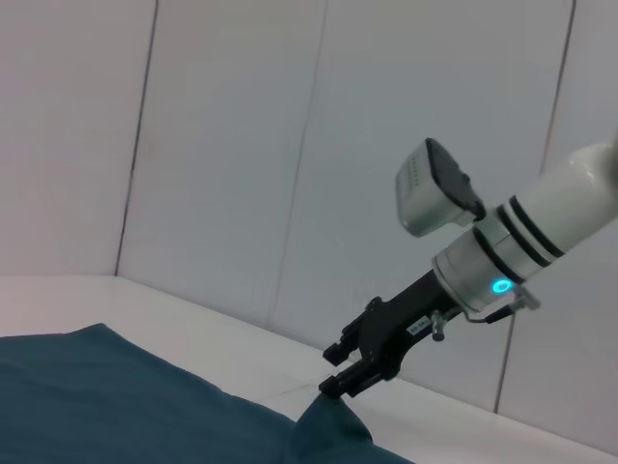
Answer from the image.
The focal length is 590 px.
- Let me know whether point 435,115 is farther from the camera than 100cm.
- nope
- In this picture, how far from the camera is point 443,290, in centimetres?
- 50cm
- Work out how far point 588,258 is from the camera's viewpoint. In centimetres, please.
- 75cm
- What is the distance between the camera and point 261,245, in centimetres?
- 103cm
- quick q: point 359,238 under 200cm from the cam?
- yep
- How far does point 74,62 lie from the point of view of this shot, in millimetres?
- 1044mm
